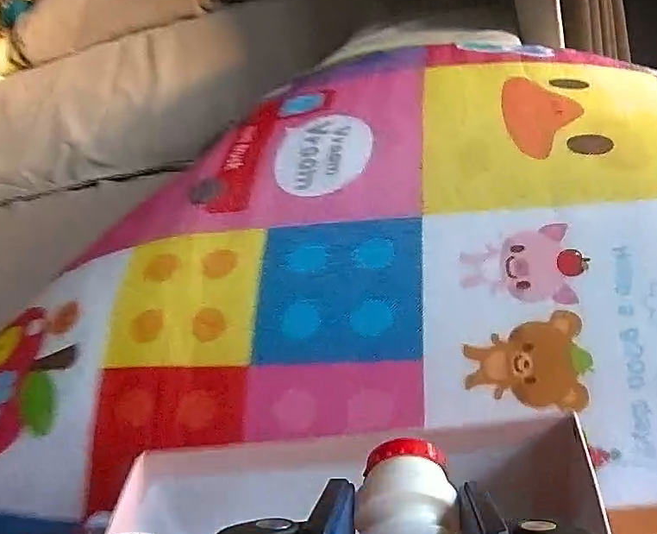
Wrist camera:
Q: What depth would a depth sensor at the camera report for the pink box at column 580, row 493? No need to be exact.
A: 22cm
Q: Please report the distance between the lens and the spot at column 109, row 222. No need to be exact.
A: 102cm
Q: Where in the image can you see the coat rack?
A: This photo doesn't show any coat rack.
